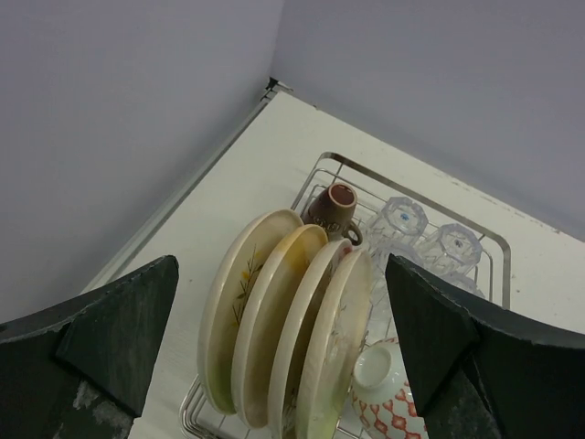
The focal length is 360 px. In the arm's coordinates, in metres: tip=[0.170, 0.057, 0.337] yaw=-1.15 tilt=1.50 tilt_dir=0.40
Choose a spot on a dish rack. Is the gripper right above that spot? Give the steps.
Dish rack: pixel (202, 422)
Where the gripper would land: (235, 379)
Error right in the image ≈ -0.018 m
Error up in the image ≈ -0.011 m
Image right, in the arm's axes = (cos(yaw), sin(yaw)) = (cos(-1.15), sin(-1.15)) = (0.408, -0.913)
Image up, in the arm's axes = (-sin(yaw), cos(yaw)) = (0.913, 0.408)
Move = error right · image right + error up · image up = -0.018 · (0.408, -0.913) + (-0.011) · (0.913, 0.408) = (-0.017, 0.012) m
Goal = tip + move = (0.170, 0.057) + (-0.017, 0.012) = (0.153, 0.069) m
Distance to move = √((-0.017)² + 0.012²) = 0.021 m
Lined up (within 0.02 m)? 0.021 ≥ 0.02, so no
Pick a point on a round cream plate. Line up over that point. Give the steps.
Round cream plate: pixel (287, 369)
Where the gripper would land: (235, 379)
Error right in the image ≈ 0.036 m
Error up in the image ≈ 0.002 m
Image right, in the arm's axes = (cos(yaw), sin(yaw)) = (cos(-1.15), sin(-1.15)) = (0.408, -0.913)
Image up, in the arm's axes = (-sin(yaw), cos(yaw)) = (0.913, 0.408)
Move = error right · image right + error up · image up = 0.036 · (0.408, -0.913) + 0.002 · (0.913, 0.408) = (0.017, -0.032) m
Goal = tip + move = (0.170, 0.057) + (0.017, -0.032) = (0.187, 0.025) m
Distance to move = √(0.017² + (-0.032)²) = 0.036 m
Lined up before the move (within 0.02 m)? 0.036 ≥ 0.02, so no
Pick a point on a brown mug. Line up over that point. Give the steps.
Brown mug: pixel (332, 210)
Where the gripper would land: (235, 379)
Error right in the image ≈ 0.111 m
Error up in the image ≈ 0.229 m
Image right, in the arm's axes = (cos(yaw), sin(yaw)) = (cos(-1.15), sin(-1.15)) = (0.408, -0.913)
Image up, in the arm's axes = (-sin(yaw), cos(yaw)) = (0.913, 0.408)
Move = error right · image right + error up · image up = 0.111 · (0.408, -0.913) + 0.229 · (0.913, 0.408) = (0.254, -0.008) m
Goal = tip + move = (0.170, 0.057) + (0.254, -0.008) = (0.424, 0.049) m
Distance to move = √(0.254² + (-0.008)²) = 0.254 m
Lined up before the move (within 0.02 m)? 0.254 ≥ 0.02, so no
